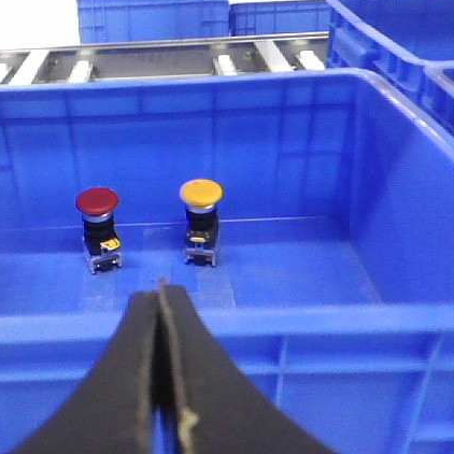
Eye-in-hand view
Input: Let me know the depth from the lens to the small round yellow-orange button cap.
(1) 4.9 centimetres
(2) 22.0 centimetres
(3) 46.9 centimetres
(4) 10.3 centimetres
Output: 3
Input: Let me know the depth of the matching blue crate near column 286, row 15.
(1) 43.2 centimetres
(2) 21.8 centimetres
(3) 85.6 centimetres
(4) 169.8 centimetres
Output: 4
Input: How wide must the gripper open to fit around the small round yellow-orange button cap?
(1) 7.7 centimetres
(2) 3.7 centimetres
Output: 2
